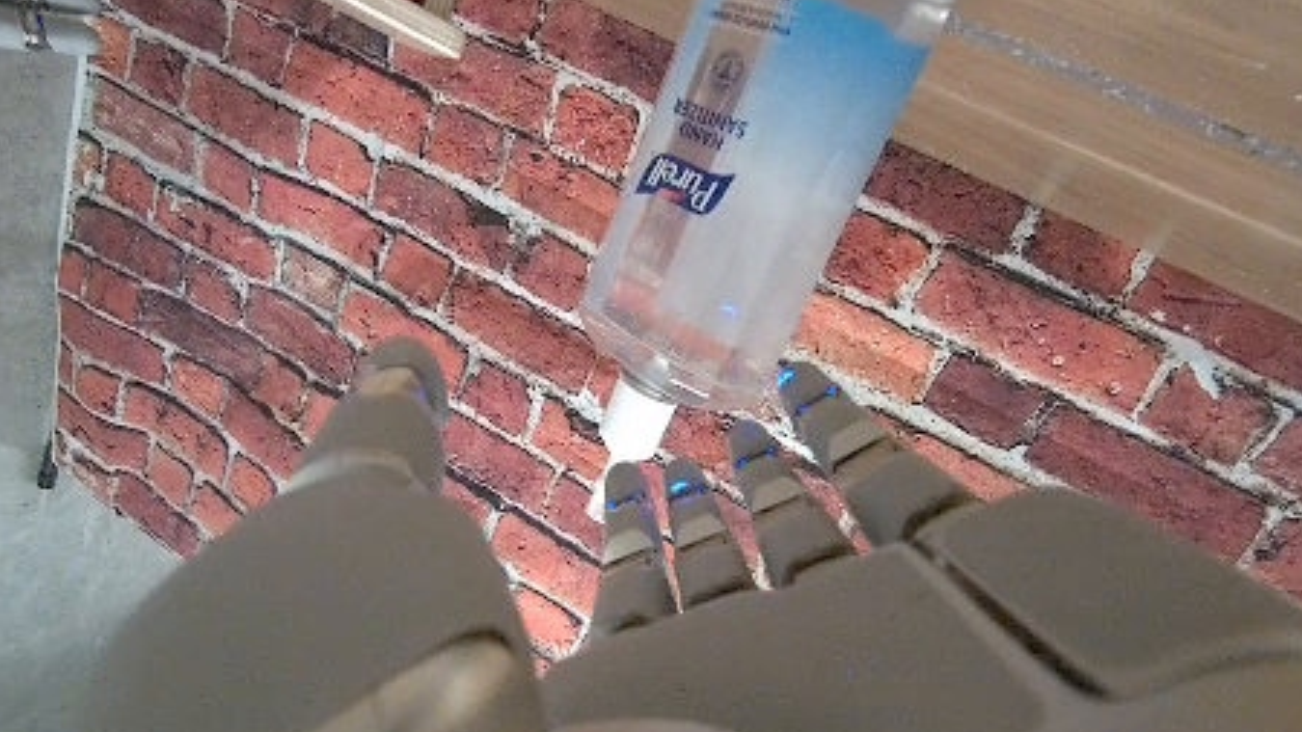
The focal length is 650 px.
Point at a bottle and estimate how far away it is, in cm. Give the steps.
Position in the image: (756, 128)
Edge pixels: (646, 127), (853, 209)
Apparent span = sqrt((853 - 646)^2 + (209 - 127)^2) = 223 px
Actual span ≈ 9.1 cm
Distance from the camera = focal length * actual span / apparent span = 650 * 9.1 / 223 = 26.5 cm
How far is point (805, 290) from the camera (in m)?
0.278
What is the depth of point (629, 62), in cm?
60.7
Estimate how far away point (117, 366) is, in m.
0.899
